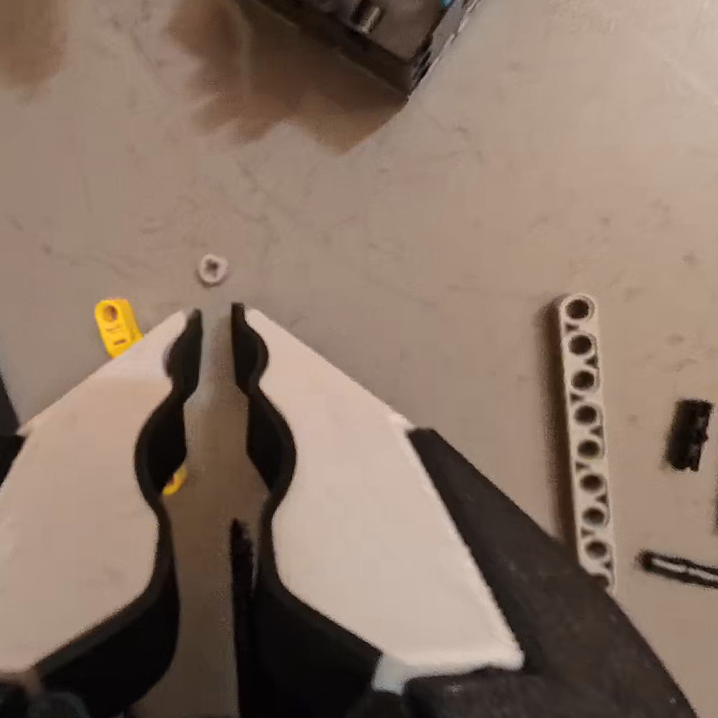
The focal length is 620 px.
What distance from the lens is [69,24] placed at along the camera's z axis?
0.504 feet

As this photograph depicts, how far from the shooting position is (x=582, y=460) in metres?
0.155

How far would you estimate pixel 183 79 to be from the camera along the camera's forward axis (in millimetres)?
155

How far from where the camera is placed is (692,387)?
0.159 metres

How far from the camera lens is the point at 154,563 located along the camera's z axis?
7.0cm

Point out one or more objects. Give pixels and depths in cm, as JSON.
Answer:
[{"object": "long grey beam", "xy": [586, 436], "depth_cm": 15.5}]

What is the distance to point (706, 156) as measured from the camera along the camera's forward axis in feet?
0.502

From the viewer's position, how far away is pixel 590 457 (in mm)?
156

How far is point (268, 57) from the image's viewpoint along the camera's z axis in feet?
0.503
